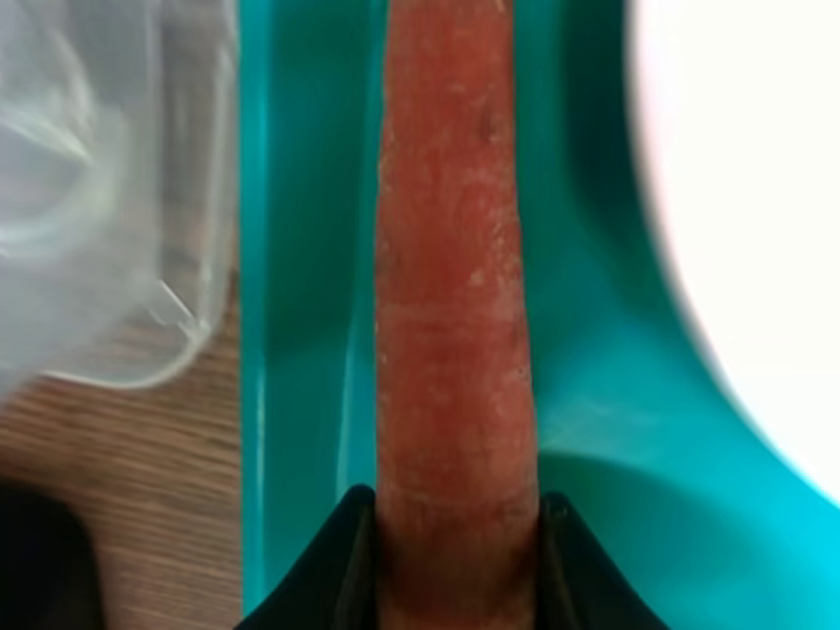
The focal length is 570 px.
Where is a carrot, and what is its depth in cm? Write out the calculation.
Pixel: (459, 475)
Edge pixels: (377, 315), (524, 314)
Apparent span = √((524 - 377)² + (315 - 314)²) = 147 px
True span ≈ 2.1 cm
Depth = focal length · true span / apparent span = 570 · 2.1 / 147 = 8.1 cm
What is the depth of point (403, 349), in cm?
7.9
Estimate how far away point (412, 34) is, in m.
0.079
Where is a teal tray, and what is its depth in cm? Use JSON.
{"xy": [739, 552], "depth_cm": 12.3}
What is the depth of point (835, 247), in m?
0.091
